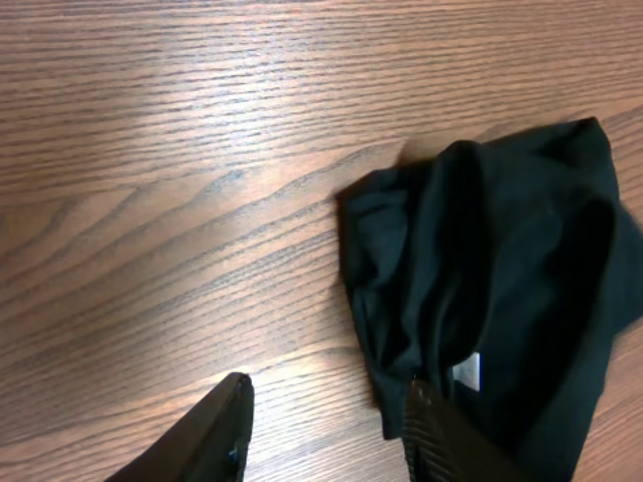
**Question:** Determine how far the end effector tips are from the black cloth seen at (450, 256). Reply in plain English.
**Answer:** 18.0 cm from the fingertips.

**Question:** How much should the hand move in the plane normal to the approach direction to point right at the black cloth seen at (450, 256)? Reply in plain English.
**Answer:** Shift 7.1 cm to the right and 4.9 cm down.

